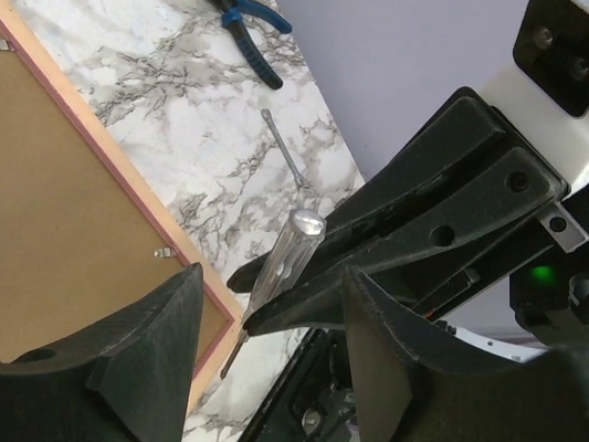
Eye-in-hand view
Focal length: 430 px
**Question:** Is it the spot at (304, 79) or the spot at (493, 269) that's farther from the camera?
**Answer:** spot at (304, 79)

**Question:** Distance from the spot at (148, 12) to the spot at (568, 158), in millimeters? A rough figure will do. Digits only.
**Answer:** 415

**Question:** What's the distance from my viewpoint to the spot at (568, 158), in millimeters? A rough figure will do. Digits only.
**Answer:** 167

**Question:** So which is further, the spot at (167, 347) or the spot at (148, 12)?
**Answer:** spot at (148, 12)

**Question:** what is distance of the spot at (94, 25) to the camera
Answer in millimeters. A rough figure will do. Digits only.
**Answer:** 387

